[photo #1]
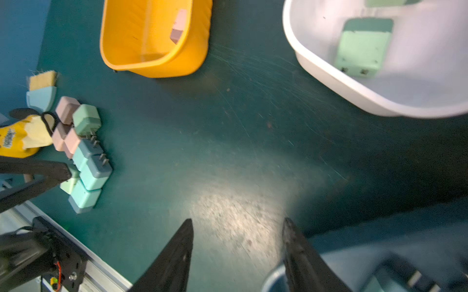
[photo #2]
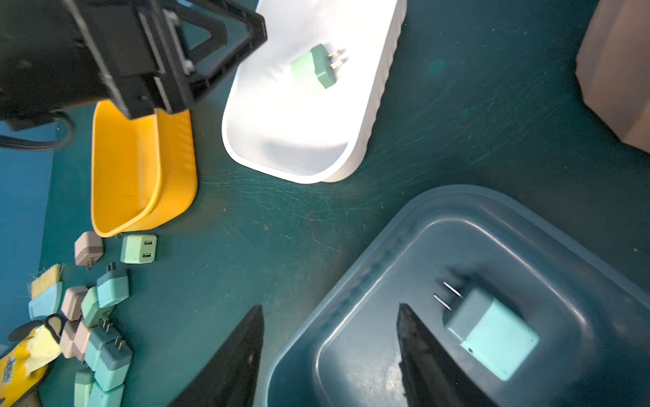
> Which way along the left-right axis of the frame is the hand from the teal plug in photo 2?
Left
